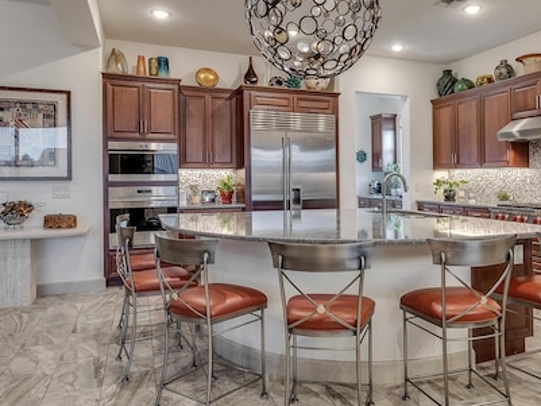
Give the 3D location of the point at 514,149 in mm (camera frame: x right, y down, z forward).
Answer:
(3093, -685, 5438)

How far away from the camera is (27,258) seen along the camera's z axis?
4.84 m

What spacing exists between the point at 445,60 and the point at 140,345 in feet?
19.2

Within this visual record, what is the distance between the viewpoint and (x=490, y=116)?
18.8ft

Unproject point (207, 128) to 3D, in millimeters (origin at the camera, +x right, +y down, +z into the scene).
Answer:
(-820, -985, 6170)

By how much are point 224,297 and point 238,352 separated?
2.37 feet

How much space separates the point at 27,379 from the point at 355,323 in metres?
2.16

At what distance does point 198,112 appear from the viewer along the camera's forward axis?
6146mm

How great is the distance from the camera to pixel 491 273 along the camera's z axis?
2.81 meters

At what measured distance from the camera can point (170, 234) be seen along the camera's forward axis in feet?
12.4

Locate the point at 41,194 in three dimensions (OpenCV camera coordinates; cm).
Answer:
(-245, -9, 524)

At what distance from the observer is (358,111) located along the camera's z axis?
29.9 feet

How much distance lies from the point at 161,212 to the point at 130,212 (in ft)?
1.14

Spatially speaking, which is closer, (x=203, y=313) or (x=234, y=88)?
(x=203, y=313)

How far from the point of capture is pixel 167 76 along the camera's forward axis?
5.98 metres

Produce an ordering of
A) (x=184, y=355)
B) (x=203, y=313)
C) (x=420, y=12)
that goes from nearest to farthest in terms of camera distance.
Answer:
(x=203, y=313)
(x=184, y=355)
(x=420, y=12)

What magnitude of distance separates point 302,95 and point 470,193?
288cm

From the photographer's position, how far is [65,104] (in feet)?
17.3

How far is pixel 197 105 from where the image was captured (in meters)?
6.15

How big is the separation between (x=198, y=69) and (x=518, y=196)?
4.64m

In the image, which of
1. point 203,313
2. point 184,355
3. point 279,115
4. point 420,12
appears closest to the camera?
point 203,313

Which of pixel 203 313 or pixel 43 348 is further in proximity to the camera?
pixel 43 348
